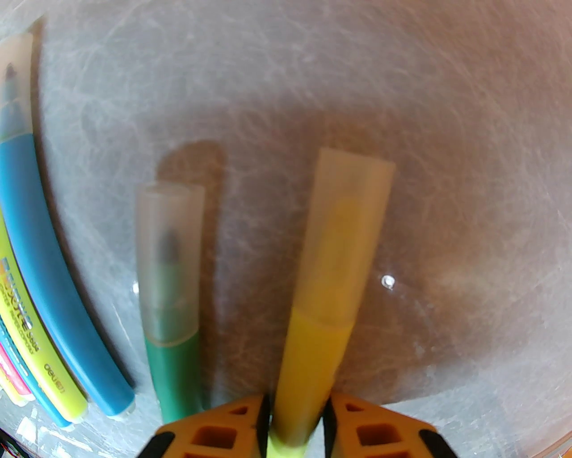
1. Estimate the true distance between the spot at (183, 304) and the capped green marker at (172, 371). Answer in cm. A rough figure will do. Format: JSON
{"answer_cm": 2}
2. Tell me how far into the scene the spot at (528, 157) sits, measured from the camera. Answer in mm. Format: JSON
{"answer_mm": 61}
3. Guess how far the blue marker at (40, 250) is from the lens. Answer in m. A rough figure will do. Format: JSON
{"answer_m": 0.06}
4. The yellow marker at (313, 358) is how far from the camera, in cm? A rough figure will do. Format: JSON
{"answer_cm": 7}
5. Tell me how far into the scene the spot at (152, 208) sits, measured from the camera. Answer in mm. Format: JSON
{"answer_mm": 62}
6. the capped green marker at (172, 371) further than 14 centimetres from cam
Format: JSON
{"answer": false}
